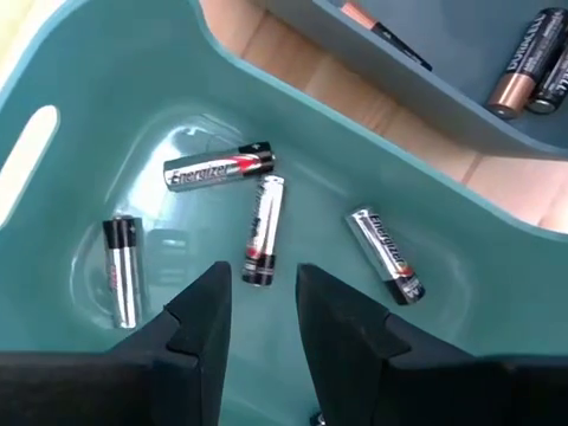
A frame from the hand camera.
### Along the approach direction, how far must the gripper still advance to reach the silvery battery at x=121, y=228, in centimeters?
6.1 cm ahead.

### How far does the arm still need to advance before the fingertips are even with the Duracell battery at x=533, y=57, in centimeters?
It's 8.5 cm.

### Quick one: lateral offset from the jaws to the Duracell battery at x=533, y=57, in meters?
0.123 m right, more or less.

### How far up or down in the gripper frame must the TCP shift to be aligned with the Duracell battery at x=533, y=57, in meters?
It's 0.064 m up.

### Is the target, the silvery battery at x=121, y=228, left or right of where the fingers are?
Should be left.

